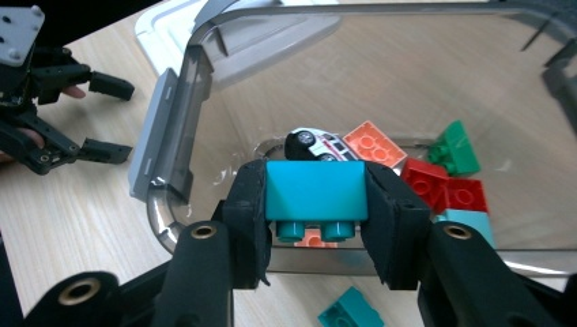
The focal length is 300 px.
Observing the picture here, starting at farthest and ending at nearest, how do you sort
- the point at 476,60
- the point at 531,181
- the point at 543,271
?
the point at 476,60, the point at 531,181, the point at 543,271

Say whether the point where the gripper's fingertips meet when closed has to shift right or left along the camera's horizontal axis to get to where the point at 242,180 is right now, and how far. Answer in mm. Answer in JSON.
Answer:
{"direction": "left", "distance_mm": 21}

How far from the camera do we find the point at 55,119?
12.82 inches

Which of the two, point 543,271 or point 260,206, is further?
point 543,271

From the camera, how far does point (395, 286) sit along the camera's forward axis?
2.97 inches

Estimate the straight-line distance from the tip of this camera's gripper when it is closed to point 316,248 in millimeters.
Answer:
30

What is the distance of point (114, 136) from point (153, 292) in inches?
11.77

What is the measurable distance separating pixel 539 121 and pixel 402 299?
0.156m

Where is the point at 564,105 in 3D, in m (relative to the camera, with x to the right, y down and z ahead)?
(0.164, -0.034, 0.175)

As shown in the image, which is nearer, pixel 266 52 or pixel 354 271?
pixel 354 271

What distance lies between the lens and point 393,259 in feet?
0.239

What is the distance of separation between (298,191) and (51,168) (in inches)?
10.01

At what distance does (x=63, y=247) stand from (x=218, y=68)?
211mm

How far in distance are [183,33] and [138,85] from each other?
0.087 m

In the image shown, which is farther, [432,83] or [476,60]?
[432,83]

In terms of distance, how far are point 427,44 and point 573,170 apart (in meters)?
0.118

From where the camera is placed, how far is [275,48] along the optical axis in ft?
0.708

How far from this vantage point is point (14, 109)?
9.36 inches

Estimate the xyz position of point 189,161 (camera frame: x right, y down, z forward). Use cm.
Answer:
(-5.5, -0.1, 16.7)

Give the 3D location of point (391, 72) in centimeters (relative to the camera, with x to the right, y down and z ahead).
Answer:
(8.4, -7.4, 24.1)

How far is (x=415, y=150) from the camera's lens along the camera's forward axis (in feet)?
0.930

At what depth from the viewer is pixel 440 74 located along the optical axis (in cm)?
23.6

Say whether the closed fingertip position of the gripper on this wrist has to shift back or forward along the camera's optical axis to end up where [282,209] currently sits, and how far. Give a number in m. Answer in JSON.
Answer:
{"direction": "back", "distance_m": 0.028}

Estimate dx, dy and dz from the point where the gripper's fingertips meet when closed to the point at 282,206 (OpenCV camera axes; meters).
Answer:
(-0.010, 0.006, -0.027)

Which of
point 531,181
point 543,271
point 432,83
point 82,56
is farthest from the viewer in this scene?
point 82,56

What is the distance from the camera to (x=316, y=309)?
22.7cm

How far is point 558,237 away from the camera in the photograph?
0.566ft
